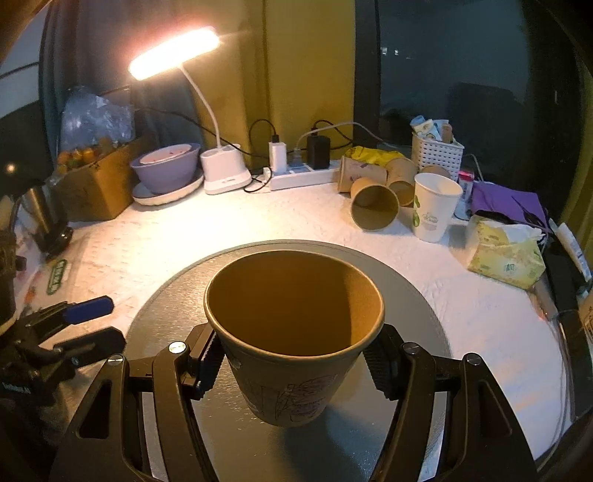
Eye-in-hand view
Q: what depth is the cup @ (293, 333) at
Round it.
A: 13 centimeters.
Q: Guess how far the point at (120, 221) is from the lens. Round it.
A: 38 centimeters.
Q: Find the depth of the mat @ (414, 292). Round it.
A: 22 centimeters.
